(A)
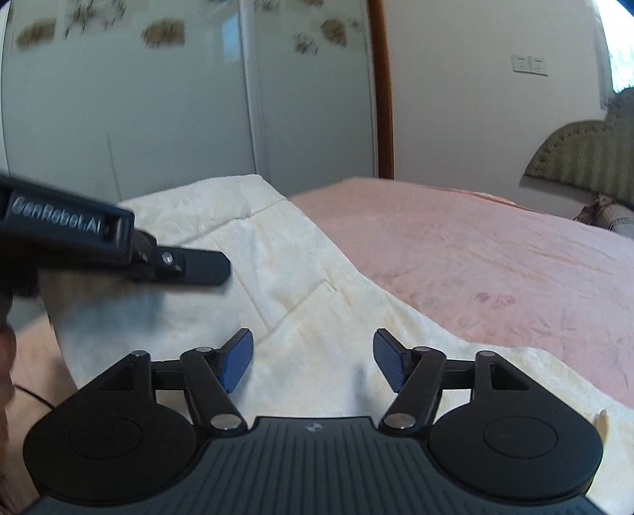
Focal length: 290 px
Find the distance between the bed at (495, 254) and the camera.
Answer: 364 millimetres
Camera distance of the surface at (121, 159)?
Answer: 597 millimetres
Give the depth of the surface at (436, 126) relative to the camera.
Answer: 1261 millimetres
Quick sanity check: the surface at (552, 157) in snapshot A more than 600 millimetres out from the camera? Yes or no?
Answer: yes
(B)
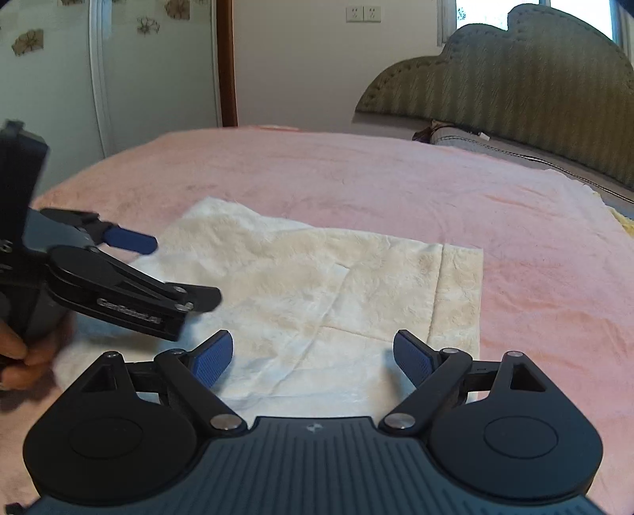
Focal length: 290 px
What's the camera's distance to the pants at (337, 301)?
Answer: 208 millimetres
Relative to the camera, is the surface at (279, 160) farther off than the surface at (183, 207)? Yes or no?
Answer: yes
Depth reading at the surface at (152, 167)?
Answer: 505 millimetres
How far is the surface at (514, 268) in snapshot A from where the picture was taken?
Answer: 329 millimetres
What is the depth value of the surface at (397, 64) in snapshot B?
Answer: 1089 millimetres
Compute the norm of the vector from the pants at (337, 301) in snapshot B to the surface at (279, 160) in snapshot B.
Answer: 380 millimetres
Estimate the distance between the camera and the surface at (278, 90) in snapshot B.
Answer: 1380 millimetres
